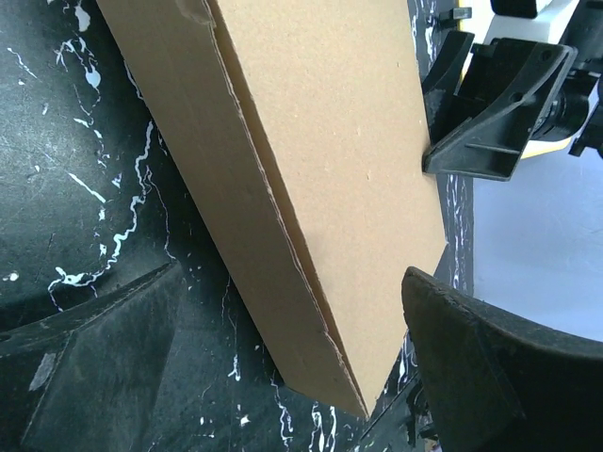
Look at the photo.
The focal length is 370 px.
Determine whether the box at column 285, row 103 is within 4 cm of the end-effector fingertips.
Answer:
No
